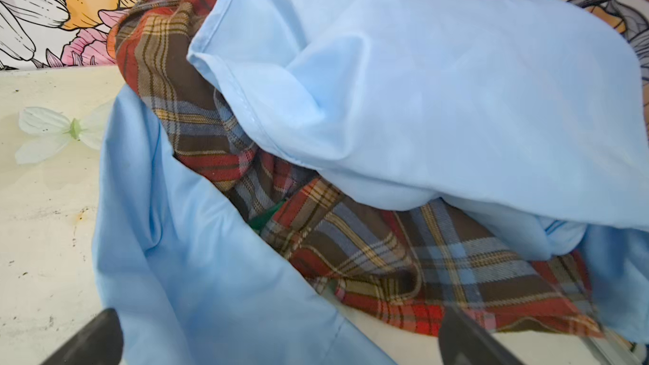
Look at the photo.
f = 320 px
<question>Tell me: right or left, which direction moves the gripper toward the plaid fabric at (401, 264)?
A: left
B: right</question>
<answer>B</answer>
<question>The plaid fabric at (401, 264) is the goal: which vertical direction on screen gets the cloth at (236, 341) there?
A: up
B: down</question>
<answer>A</answer>
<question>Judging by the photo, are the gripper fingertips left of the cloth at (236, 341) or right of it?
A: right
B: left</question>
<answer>A</answer>
